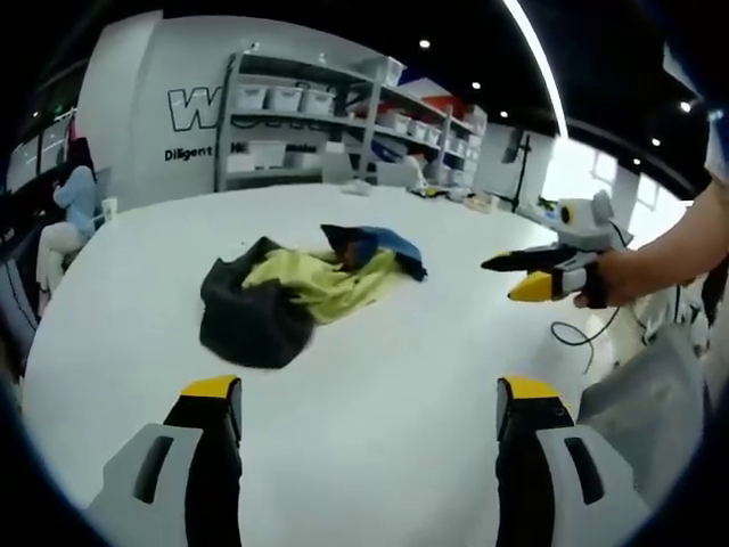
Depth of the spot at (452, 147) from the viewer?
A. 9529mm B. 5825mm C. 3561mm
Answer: C
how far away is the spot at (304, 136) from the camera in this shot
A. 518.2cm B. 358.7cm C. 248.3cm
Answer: C
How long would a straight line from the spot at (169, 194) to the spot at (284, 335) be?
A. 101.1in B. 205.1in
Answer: A
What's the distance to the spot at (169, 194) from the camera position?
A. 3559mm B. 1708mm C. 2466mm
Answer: B
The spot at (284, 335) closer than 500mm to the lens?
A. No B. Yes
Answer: B
